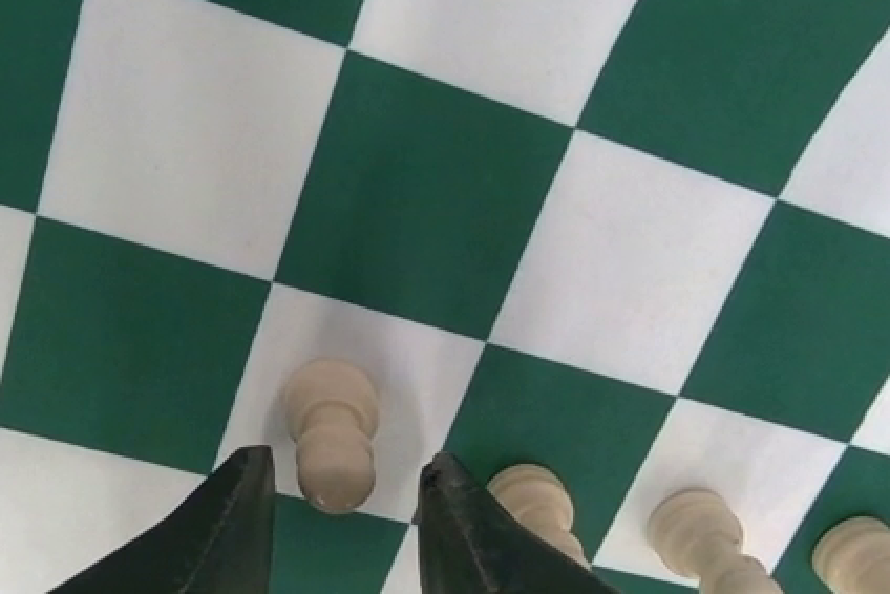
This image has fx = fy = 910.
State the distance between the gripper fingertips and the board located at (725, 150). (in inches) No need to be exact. 3
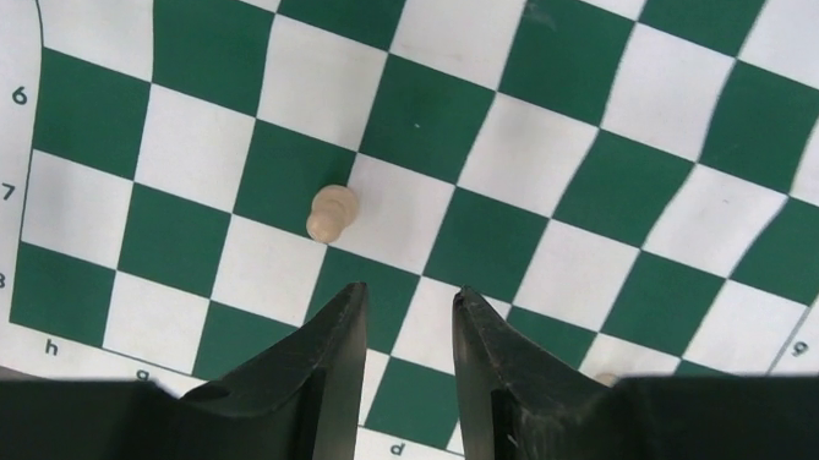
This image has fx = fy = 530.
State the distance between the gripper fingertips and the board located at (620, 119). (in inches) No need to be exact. 4
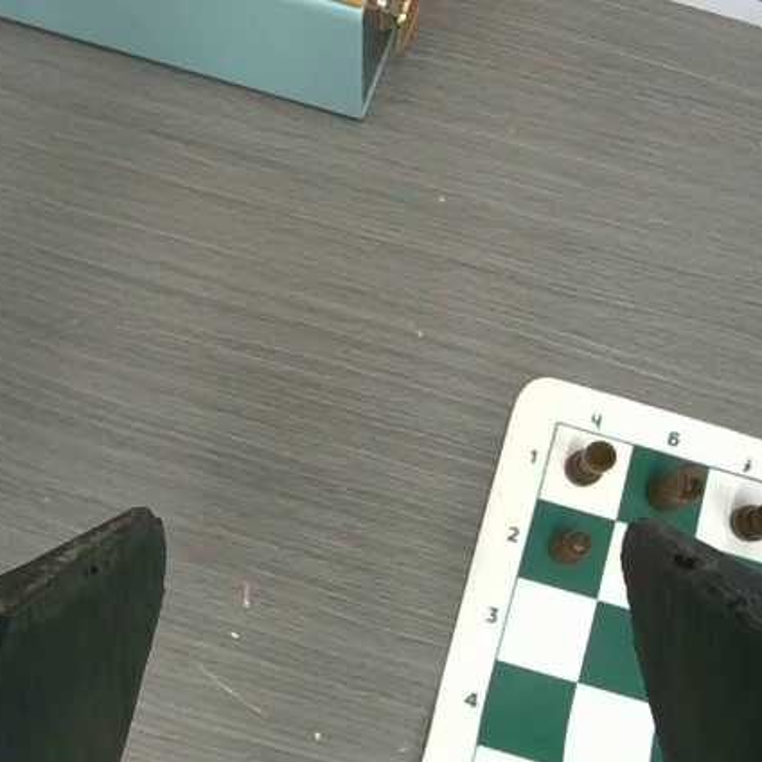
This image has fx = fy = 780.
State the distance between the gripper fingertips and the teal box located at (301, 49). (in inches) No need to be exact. 11
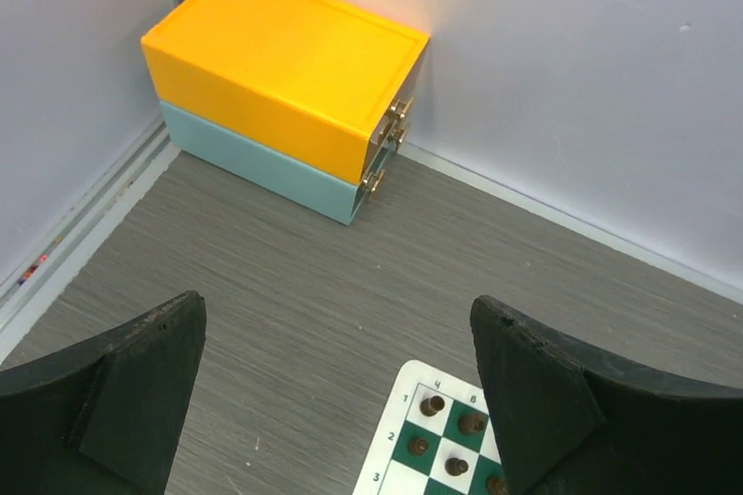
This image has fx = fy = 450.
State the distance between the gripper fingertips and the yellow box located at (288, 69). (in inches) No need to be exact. 13
